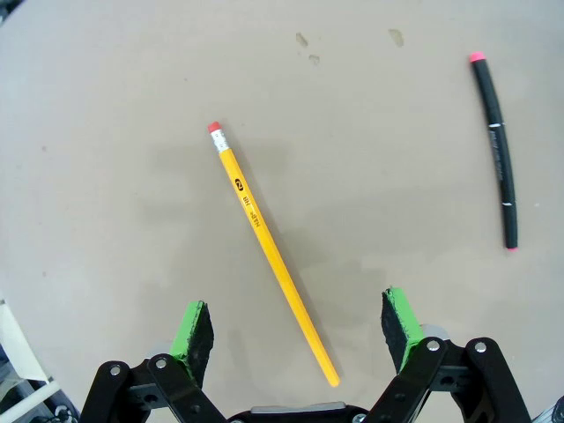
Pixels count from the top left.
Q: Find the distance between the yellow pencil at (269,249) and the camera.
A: 7.2 inches.
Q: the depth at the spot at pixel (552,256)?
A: 7.3 inches.
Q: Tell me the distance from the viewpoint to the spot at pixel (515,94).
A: 6.6 inches.
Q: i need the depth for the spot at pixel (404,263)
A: 7.4 inches.
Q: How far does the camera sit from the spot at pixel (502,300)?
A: 7.6 inches.
